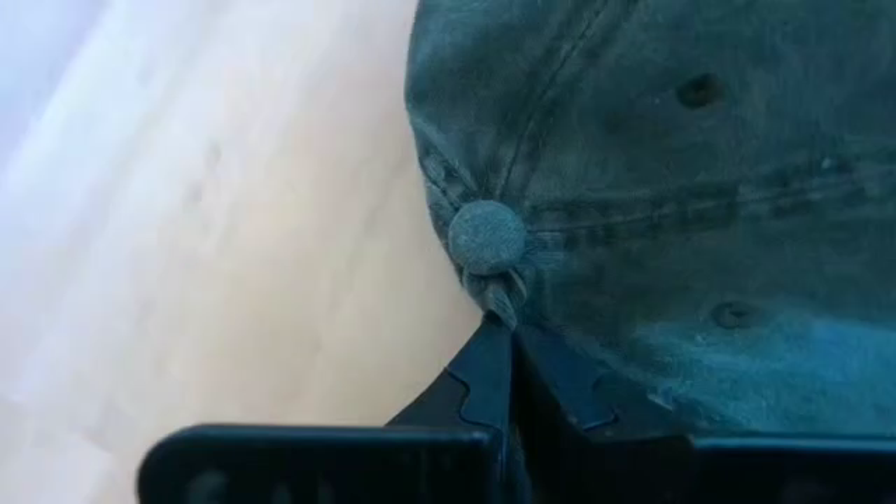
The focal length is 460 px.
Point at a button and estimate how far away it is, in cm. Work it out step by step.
Position in the image: (486, 230)
Opposite edges: (448, 238), (524, 238)
Size in the image = 524 - 448 = 76 px
Real size: about 1.9 cm
Distance from the camera = focal length * real size / size in the image = 460 * 1.9 / 76 = 11.5 cm
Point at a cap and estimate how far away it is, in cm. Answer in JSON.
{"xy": [654, 135], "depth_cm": 14.1}
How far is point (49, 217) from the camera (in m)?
0.163
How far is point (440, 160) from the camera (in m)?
0.132
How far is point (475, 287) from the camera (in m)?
0.114
